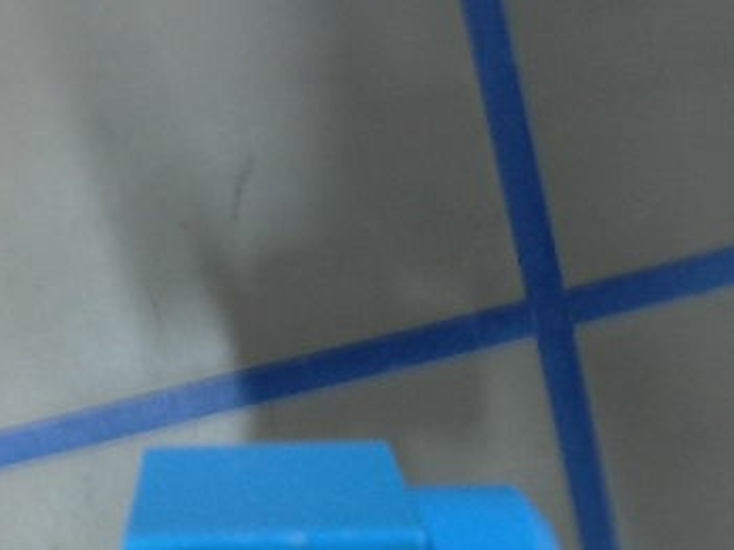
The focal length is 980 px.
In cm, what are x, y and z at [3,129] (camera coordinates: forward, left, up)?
(24.4, 9.4, 3.8)

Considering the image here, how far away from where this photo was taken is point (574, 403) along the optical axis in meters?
0.265

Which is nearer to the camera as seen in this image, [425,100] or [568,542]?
[425,100]

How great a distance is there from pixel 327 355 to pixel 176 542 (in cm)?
13.4

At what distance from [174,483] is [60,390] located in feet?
0.419

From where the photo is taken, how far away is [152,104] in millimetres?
246

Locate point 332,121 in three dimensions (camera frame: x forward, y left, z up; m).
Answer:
(0.249, 0.009, 0.039)

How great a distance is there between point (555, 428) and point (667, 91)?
0.091 m

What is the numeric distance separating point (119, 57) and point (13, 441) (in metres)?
0.107

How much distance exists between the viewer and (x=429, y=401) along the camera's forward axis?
0.864 feet

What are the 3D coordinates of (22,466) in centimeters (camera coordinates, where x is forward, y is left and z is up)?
(25.9, 9.4, -5.2)

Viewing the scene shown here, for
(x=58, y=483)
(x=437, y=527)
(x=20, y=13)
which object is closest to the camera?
(x=437, y=527)

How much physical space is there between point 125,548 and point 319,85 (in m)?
0.149

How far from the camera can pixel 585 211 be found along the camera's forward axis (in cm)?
25.7

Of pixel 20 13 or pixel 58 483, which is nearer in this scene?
pixel 20 13

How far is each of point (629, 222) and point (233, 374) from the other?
0.361 feet

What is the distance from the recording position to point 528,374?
263 millimetres

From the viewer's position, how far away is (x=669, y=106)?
253mm

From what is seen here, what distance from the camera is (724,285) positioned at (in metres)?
0.262

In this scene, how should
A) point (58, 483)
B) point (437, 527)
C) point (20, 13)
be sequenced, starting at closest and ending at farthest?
point (437, 527), point (20, 13), point (58, 483)

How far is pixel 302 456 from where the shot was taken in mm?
153

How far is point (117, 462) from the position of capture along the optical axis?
10.28 inches
